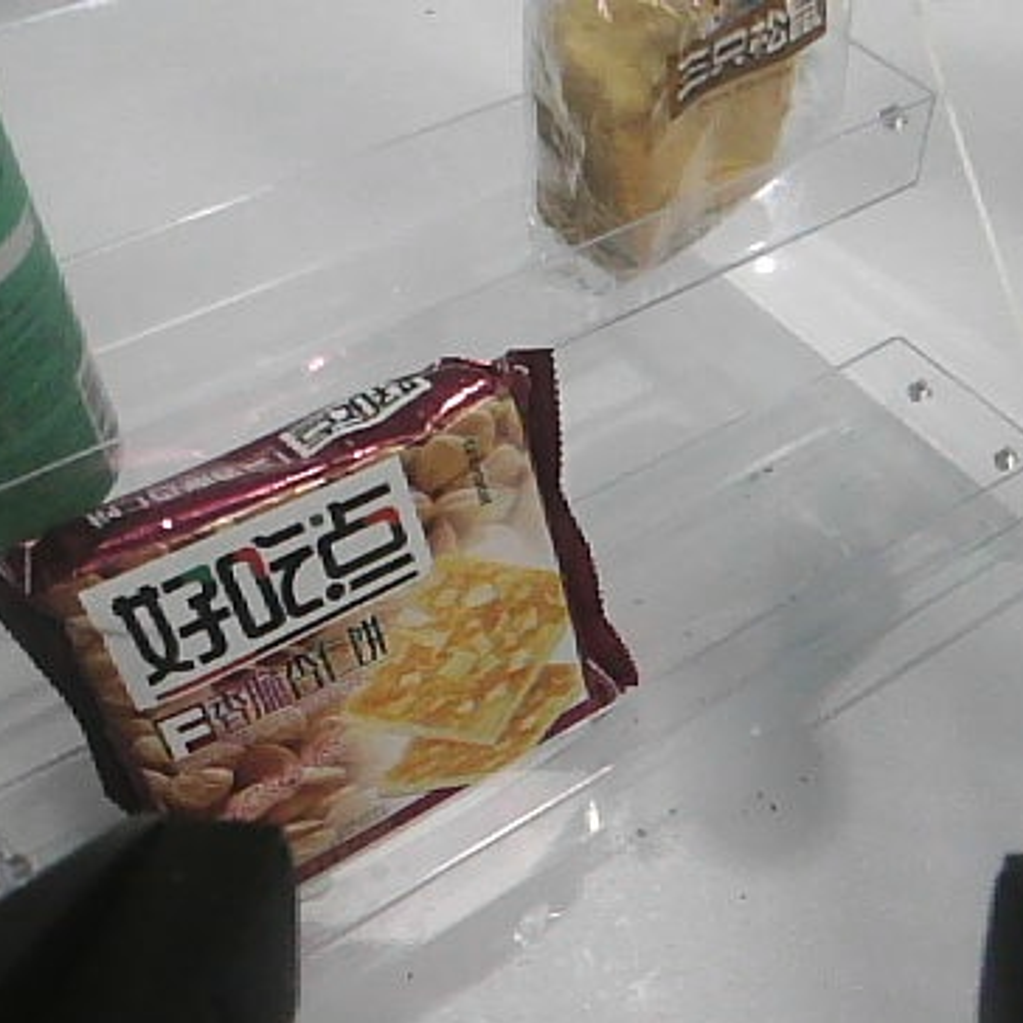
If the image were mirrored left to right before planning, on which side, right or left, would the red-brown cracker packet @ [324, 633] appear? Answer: right
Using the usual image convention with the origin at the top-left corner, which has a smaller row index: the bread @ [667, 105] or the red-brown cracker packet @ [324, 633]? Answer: the bread
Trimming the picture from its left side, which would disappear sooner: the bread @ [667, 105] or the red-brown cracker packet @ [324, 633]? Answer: the red-brown cracker packet
